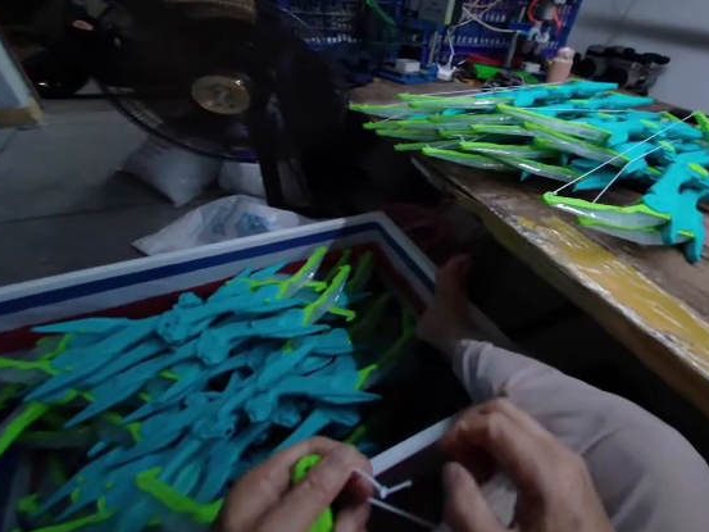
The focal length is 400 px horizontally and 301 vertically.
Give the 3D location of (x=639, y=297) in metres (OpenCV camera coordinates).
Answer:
(0.343, 0.054, 0.446)

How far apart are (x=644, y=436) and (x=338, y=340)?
26.00 inches

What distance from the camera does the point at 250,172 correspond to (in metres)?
1.57

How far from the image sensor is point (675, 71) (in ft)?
6.03

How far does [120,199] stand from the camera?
6.126ft

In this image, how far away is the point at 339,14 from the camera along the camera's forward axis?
1185 mm

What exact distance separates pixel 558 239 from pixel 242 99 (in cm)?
73.1

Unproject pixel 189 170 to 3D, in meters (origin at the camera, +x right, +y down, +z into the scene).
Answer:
(-0.636, -0.518, 1.689)

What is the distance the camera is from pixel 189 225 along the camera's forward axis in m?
1.57

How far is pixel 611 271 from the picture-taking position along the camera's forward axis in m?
0.48

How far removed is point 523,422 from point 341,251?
0.85 m

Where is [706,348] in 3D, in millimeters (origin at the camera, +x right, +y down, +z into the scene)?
(374, 121, 393)

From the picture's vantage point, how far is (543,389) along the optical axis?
1.540 ft

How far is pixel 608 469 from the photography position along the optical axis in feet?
1.18

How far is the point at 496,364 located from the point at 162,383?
668mm

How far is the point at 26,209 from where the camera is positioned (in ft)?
6.07
